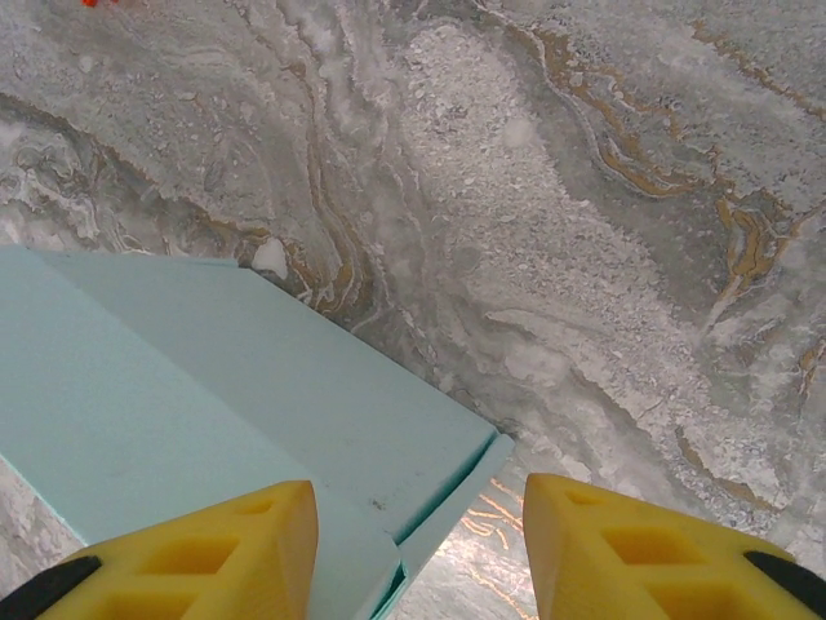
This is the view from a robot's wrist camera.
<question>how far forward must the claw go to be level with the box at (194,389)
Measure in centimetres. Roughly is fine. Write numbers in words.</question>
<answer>four centimetres</answer>
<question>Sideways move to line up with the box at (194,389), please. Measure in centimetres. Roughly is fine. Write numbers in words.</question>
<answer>left six centimetres</answer>
